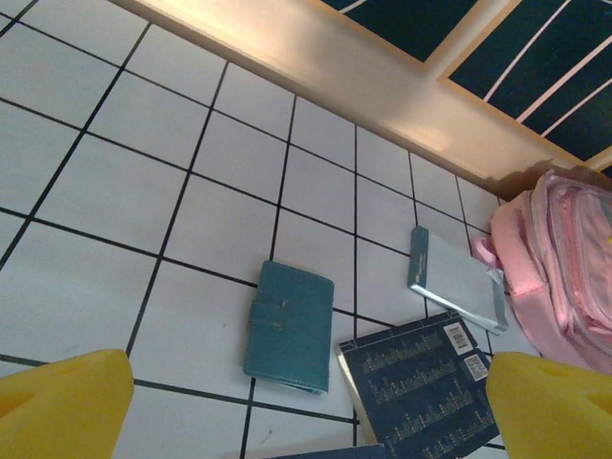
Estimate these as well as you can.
Would a coin placed midway between the dark navy printed booklet and the teal rectangular wallet be on the left of the teal rectangular wallet in the photo? Answer: no
If every pixel's x is replaced by image width minus x, does the teal rectangular wallet then sit to the left or right of the dark navy printed booklet? Answer: right
